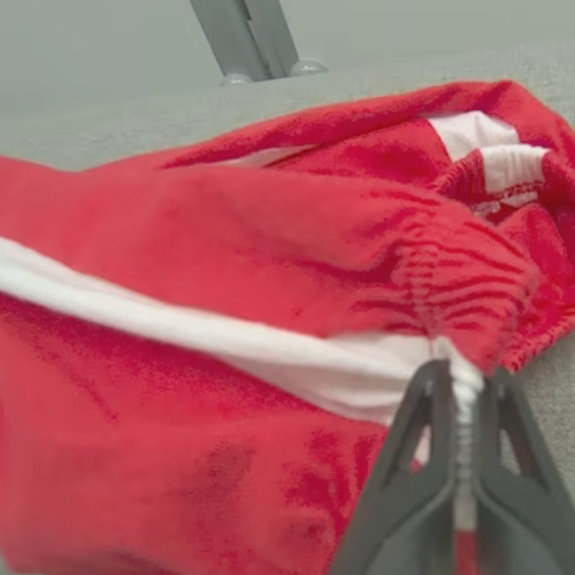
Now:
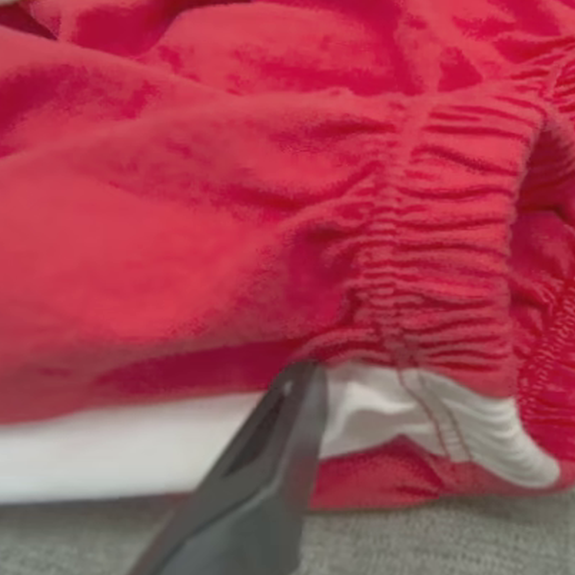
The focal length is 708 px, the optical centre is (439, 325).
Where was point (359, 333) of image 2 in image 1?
moved
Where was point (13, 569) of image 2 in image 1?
out of view
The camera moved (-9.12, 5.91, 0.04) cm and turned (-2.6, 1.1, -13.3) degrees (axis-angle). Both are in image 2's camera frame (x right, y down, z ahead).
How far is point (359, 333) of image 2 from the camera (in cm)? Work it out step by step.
In image 1: it moved, so can't triangulate
Depth ~ 10.4 cm
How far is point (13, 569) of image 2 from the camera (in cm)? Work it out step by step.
In image 1: out of view, so can't triangulate
Depth ~ 11.9 cm
